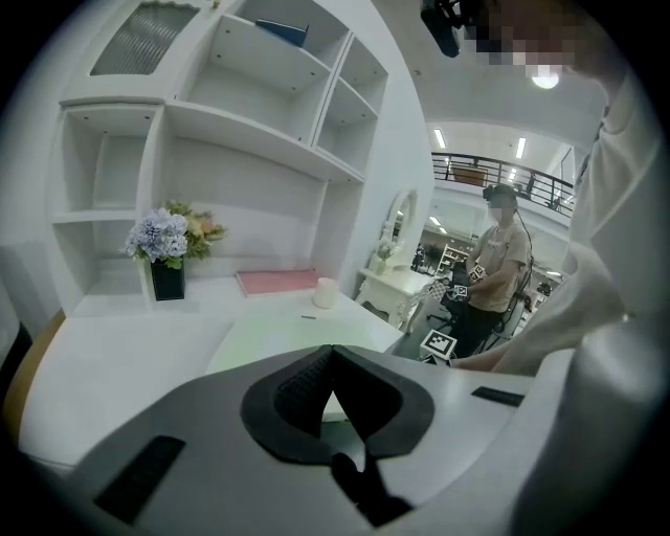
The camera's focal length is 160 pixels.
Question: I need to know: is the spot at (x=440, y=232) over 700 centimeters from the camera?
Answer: no

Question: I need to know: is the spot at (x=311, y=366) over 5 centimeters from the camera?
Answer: yes

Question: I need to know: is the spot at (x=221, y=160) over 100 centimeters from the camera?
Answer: no

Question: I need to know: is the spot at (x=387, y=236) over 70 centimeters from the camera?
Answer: yes

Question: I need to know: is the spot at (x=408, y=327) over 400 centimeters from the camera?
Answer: no

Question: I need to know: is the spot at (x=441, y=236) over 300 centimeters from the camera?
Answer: yes

